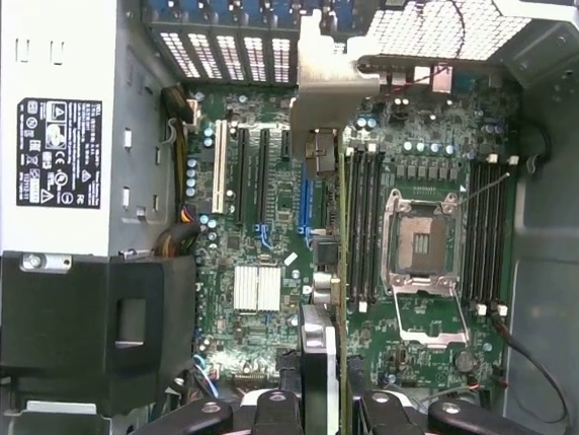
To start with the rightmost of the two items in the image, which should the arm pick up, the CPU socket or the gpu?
the CPU socket
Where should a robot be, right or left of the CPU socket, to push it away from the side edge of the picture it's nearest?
right
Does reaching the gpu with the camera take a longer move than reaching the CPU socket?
no
